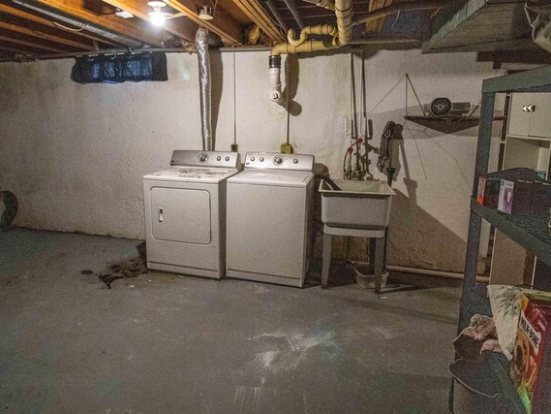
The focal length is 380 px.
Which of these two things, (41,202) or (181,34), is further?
(41,202)

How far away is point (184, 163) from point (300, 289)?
1.75m

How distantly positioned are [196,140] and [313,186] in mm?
1412

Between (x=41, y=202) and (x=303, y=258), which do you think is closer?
(x=303, y=258)

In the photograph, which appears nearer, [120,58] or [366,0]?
[366,0]

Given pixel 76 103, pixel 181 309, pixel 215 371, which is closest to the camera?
pixel 215 371

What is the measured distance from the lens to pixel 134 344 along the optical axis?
2.43 m

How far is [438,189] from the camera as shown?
358 cm

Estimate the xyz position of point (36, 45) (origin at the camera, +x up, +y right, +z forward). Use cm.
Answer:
(163, -242, 376)

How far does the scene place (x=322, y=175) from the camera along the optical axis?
12.3 ft

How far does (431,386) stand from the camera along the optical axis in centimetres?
210

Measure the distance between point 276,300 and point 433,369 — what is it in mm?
1253

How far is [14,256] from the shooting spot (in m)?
3.90

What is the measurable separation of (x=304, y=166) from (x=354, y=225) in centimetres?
82

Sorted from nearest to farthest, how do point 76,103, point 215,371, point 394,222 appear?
point 215,371
point 394,222
point 76,103

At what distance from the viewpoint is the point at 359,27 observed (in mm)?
3640

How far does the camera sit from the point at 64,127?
4.50 meters

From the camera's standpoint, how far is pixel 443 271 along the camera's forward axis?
3646mm

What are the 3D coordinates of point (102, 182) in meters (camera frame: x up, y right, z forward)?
(0.29, -2.09, 4.50)

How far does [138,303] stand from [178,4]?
2.20 m

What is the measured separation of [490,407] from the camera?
1481 millimetres

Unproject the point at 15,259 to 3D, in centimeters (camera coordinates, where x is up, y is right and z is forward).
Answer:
(-54, -267, 383)

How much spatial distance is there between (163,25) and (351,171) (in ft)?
6.85
